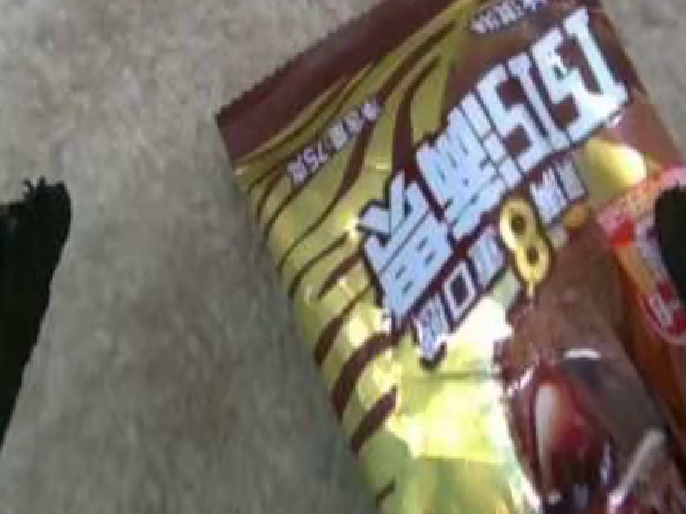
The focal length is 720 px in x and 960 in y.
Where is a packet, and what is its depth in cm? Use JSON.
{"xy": [455, 168], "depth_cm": 12.5}
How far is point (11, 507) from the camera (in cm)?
14.6
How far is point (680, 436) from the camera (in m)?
0.100
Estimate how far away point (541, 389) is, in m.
0.108
